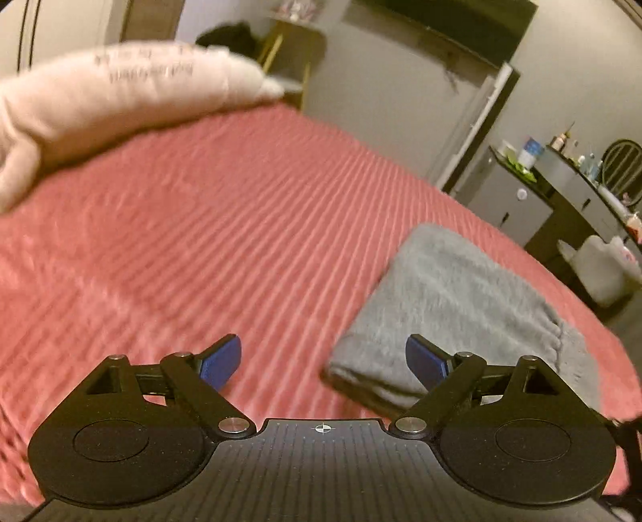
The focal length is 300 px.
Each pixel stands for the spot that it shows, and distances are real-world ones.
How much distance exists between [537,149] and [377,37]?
120.9 cm

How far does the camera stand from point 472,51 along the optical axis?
1270 mm

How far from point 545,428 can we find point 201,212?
0.962 feet

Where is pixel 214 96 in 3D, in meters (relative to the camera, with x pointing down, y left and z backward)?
(-0.269, 0.174, -0.395)

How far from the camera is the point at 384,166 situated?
21.57 inches

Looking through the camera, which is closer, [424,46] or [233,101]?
[233,101]

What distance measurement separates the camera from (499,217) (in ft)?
4.581

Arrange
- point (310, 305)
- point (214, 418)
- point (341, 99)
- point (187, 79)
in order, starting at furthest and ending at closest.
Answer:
1. point (341, 99)
2. point (187, 79)
3. point (310, 305)
4. point (214, 418)

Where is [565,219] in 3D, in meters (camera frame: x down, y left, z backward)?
(-0.267, -1.341, -1.256)

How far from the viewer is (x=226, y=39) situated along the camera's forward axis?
5.004 ft

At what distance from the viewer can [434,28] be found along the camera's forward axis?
1278mm

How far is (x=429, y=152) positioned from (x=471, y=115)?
37.9 centimetres

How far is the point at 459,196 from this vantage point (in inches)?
60.93

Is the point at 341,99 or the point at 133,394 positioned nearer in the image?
the point at 133,394

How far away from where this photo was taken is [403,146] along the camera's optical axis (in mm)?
1778

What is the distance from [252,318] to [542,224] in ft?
5.492

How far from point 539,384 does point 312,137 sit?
53.1 cm

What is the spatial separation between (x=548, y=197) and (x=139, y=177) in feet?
5.822

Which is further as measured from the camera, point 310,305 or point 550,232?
point 550,232

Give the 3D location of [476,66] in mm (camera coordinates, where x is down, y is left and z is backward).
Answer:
(-1227, -928, -1348)

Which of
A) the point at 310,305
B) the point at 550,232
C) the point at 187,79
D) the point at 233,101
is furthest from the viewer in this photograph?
the point at 550,232

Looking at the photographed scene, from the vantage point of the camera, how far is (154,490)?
0.121 ft

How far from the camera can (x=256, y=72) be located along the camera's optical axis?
47.2 cm
